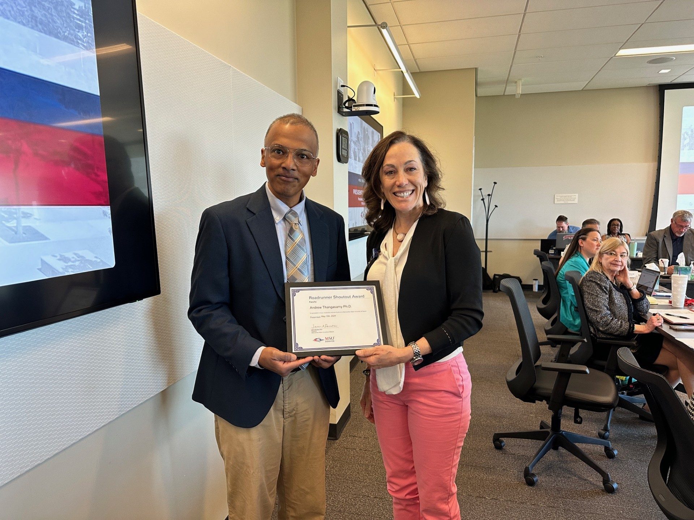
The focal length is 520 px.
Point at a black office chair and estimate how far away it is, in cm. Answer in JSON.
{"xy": [555, 393], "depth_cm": 215.2}
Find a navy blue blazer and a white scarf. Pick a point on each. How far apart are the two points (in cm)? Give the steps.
Navy blue blazer: pixel (251, 301), depth ≈ 140.1 cm
White scarf: pixel (390, 304), depth ≈ 148.2 cm
Difference across the image ≈ 38.4 cm
Depth difference = 148.2 - 140.1 = 8.1 cm
Straight-line distance = √(difference across the image² + depth difference²) = √(38.4² + 8.1²) = 39.2 cm
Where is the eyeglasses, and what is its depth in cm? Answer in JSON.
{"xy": [285, 153], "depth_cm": 143.2}
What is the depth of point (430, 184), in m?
1.538
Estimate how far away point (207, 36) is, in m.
1.692
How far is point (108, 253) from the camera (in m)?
1.264
